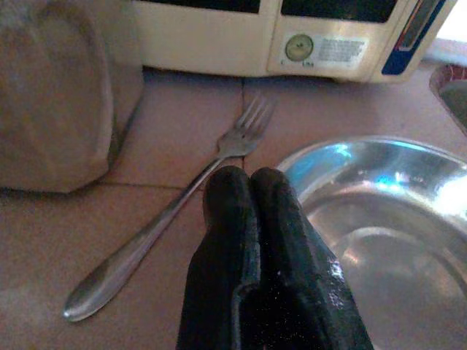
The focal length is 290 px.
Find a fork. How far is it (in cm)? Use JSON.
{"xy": [168, 219], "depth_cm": 15.7}
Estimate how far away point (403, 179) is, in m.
0.188
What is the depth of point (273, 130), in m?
0.212
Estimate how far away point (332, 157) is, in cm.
17.8
